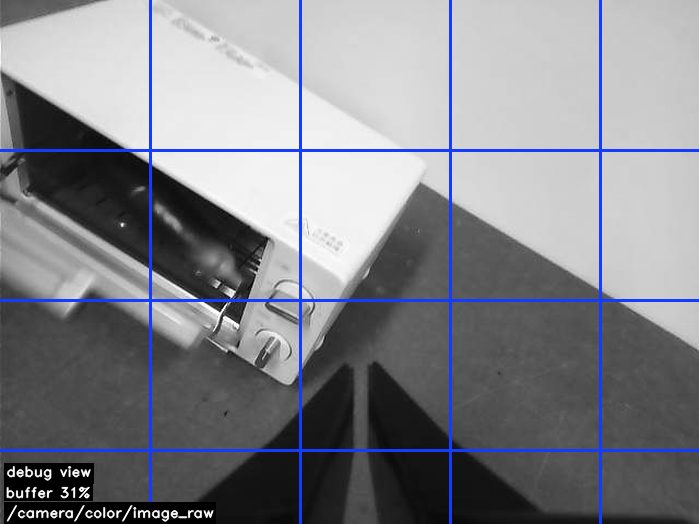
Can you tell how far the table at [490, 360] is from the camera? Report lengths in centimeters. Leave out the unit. 64.7
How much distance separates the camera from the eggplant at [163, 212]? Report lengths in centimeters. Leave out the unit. 46.7
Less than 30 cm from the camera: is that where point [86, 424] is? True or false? False.
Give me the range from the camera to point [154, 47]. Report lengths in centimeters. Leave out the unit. 46.4
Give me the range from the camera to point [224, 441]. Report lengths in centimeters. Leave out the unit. 46.1
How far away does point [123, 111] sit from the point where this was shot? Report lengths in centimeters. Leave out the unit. 39.2
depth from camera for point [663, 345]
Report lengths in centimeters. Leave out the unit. 80.2
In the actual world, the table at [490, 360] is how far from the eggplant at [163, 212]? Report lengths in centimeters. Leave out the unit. 43.9
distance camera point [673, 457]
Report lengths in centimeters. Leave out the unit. 64.8
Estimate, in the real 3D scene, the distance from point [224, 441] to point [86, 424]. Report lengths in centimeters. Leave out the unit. 11.8
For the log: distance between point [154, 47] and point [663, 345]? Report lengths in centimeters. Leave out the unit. 83.6
